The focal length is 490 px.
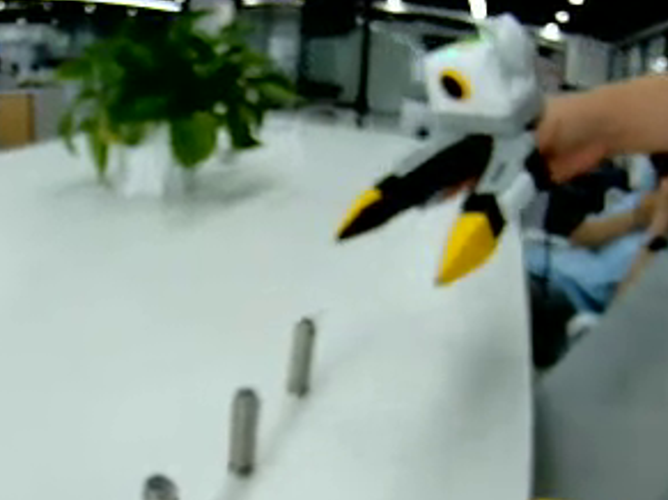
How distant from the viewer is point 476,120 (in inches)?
13.50

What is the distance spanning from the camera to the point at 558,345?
39.96 inches

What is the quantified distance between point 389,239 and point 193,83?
1.151 ft

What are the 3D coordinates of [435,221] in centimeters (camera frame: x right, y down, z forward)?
(17.0, -4.9, 80.5)

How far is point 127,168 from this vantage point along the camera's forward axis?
72.5 centimetres

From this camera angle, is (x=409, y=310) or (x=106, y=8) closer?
(x=409, y=310)

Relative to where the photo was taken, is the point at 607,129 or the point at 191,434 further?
the point at 607,129

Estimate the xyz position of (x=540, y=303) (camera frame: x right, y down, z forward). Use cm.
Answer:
(47.0, 11.0, 102.7)

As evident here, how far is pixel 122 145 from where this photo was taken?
2.285 ft

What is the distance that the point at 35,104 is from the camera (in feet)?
11.700

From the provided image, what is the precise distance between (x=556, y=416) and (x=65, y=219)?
0.633m

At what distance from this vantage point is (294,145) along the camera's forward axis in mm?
1320

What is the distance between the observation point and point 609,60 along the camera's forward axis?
17.621ft

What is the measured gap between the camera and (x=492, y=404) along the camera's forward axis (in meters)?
0.355

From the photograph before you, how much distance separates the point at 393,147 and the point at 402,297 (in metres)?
1.075

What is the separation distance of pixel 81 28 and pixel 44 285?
625.6 cm

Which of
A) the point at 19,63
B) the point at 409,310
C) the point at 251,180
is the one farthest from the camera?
the point at 19,63

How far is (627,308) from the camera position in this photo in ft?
1.084

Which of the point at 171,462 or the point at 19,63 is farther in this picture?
the point at 19,63

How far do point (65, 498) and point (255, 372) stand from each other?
0.173 meters

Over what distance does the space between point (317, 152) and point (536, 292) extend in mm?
648

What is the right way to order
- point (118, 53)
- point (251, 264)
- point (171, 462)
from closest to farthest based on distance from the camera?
1. point (171, 462)
2. point (251, 264)
3. point (118, 53)

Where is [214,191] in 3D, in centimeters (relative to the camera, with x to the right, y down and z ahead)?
(-19.8, -10.0, 79.7)
